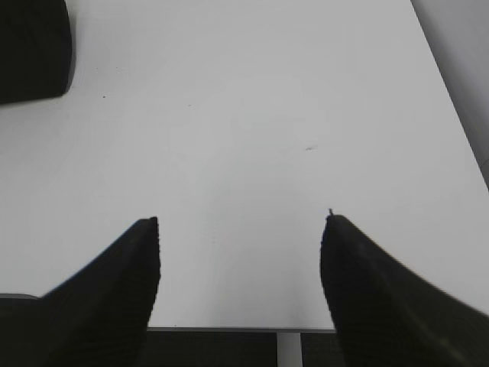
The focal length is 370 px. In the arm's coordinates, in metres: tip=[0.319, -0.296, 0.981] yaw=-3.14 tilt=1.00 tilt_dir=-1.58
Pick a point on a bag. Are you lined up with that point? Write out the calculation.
Bag: at (30, 46)
Spot straight below the gripper: (233, 341)
Error right in the picture ≈ -0.202 m
Error up in the picture ≈ 0.265 m
Picture right, in the arm's axes = (cos(yaw), sin(yaw)) = (cos(-3.14), sin(-3.14)) = (-1.000, -0.002)
Picture up, in the arm's axes = (-sin(yaw), cos(yaw)) = (0.002, -1.000)
Move = error right · picture right + error up · picture up = -0.202 · (-1.000, -0.002) + 0.265 · (0.002, -1.000) = (0.203, -0.265) m
Goal = tip + move = (0.319, -0.296) + (0.203, -0.265) = (0.522, -0.561) m
Distance to move = √(0.203² + (-0.265)²) = 0.334 m
Lined up (within 0.02 m)? 0.334 ≥ 0.02, so no
